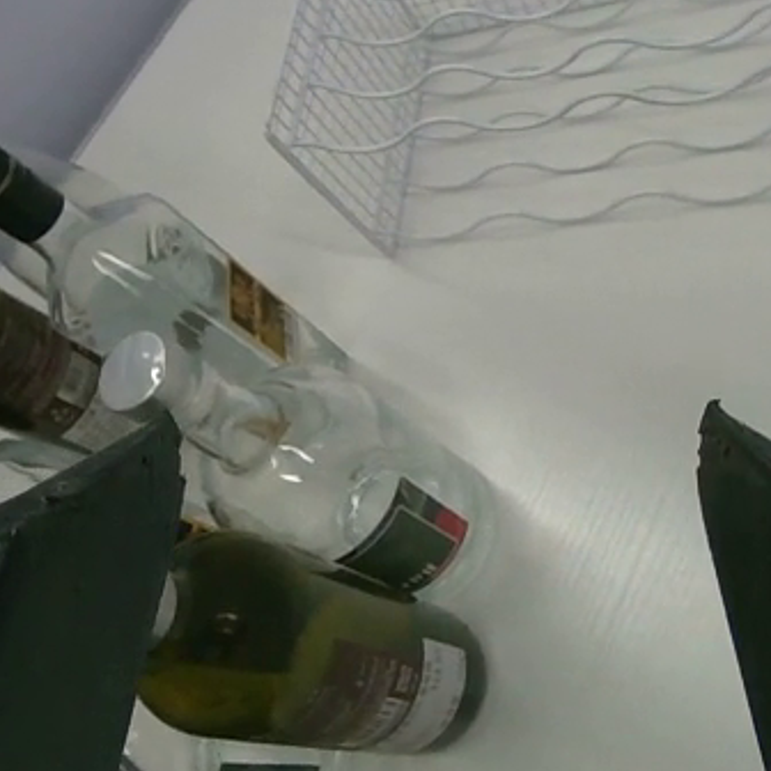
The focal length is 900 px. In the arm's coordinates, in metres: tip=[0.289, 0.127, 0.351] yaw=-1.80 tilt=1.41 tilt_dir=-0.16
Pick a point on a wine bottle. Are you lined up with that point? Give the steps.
Wine bottle: at (271, 650)
Going straight down, the gripper lands at: (734, 695)
Error right in the picture ≈ -0.134 m
Error up in the picture ≈ 0.001 m
Picture right, in the arm's axes = (cos(yaw), sin(yaw)) = (cos(-1.80), sin(-1.80)) = (-0.227, -0.974)
Picture up, in the arm's axes = (-sin(yaw), cos(yaw)) = (0.974, -0.227)
Move = error right * picture right + error up * picture up = -0.134 * (-0.227, -0.974) + 0.001 * (0.974, -0.227) = (0.031, 0.130) m
Goal = tip + move = (0.289, 0.127) + (0.031, 0.130) = (0.320, 0.257) m
Length of the move = sqrt(0.031^2 + 0.130^2) = 0.134 m
Lined up (within 0.02 m)? 0.134 >= 0.02, so no
